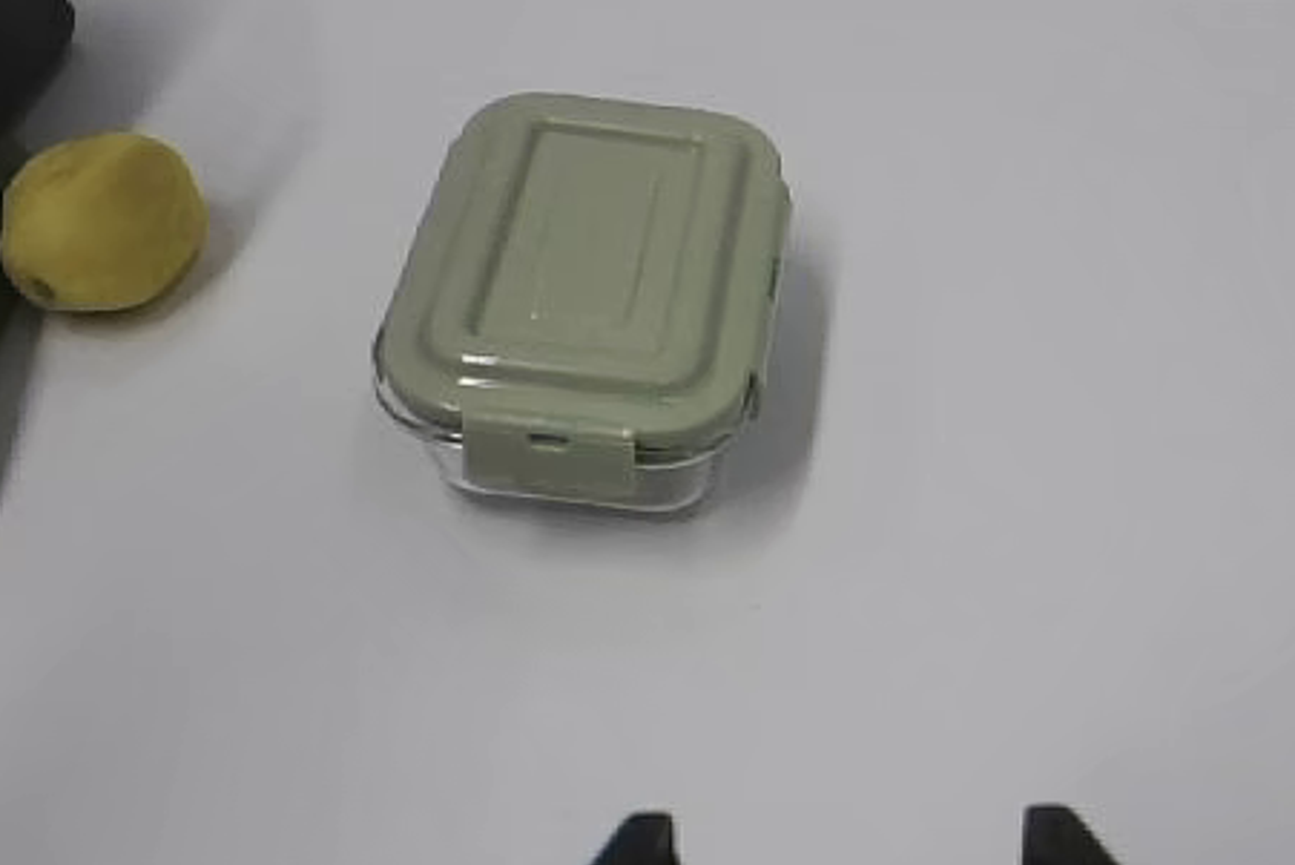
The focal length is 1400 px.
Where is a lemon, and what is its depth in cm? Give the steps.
Pixel: (101, 211)
Endpoints: (103, 136), (103, 308)
Size in the image = 308 - 136 = 172 px
Real size: about 5.2 cm
Depth = focal length * real size / size in the image = 1400 * 5.2 / 172 = 42.3 cm
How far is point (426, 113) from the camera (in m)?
0.507
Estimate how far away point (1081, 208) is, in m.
0.515
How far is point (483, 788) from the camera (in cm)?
36.8
